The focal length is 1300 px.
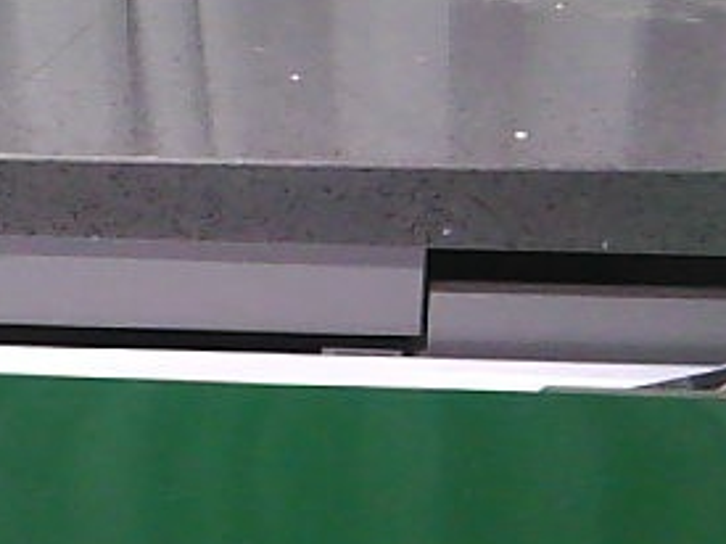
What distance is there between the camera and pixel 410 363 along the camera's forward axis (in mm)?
612

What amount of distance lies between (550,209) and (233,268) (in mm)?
145

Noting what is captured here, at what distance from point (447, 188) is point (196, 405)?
202mm

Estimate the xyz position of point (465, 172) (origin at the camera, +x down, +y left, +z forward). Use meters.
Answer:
(-0.042, -0.044, 0.574)

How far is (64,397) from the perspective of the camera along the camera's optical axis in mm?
416

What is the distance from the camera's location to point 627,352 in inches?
24.48

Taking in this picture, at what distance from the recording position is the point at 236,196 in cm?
58.1

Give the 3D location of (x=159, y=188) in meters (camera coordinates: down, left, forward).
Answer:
(-0.037, 0.091, 0.580)

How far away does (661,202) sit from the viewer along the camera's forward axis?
1.888 ft

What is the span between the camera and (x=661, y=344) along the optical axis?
61.9cm

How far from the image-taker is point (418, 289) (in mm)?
608

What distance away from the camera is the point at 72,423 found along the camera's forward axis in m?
0.400

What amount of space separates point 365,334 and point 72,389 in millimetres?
219

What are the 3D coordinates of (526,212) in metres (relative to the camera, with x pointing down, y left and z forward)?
(-0.025, -0.070, 0.579)

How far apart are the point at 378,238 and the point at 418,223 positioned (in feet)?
0.062

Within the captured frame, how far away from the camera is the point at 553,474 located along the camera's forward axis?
38.1 cm

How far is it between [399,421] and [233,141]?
24.1 centimetres
